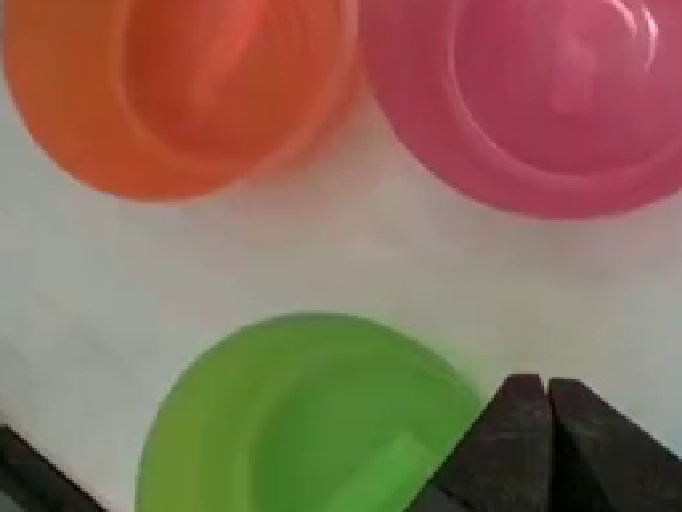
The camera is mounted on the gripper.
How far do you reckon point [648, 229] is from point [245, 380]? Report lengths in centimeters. 15 cm
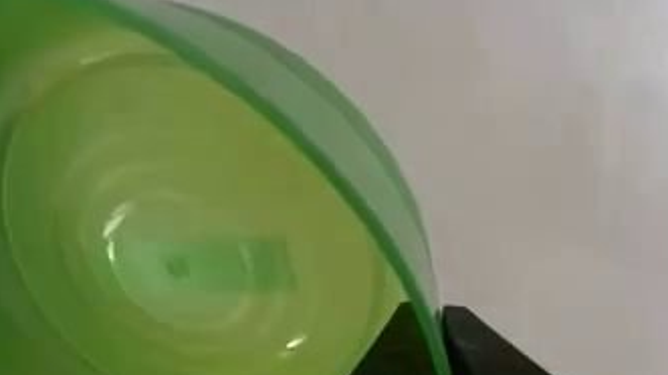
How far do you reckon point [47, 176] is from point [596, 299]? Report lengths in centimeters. 19 cm
